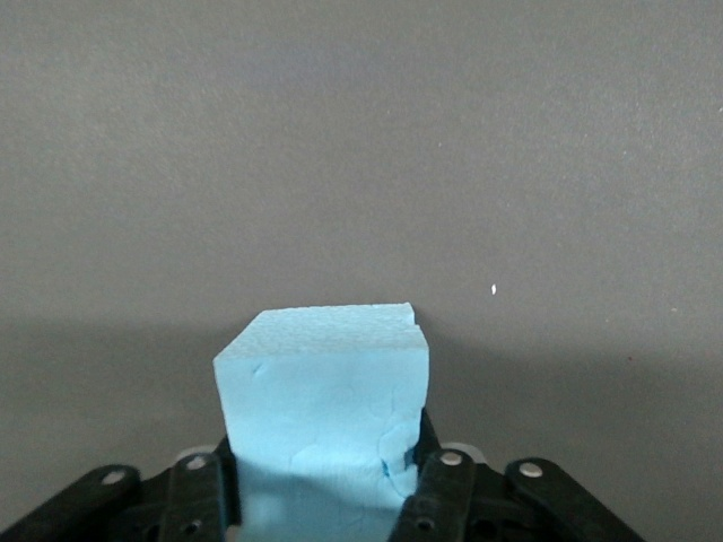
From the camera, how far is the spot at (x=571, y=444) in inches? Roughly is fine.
Its depth is about 7 inches.

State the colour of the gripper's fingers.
Black

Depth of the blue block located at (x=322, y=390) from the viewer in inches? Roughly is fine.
About 5 inches from the camera.

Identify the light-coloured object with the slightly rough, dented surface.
It is a block that looks like foam.

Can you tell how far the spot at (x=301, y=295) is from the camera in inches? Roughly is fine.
The depth is 7 inches.

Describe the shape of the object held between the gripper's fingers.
Roughly a rectangular block

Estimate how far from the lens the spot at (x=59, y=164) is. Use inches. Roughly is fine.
Looks like 7 inches.

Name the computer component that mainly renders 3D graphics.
The GPU, or graphics card

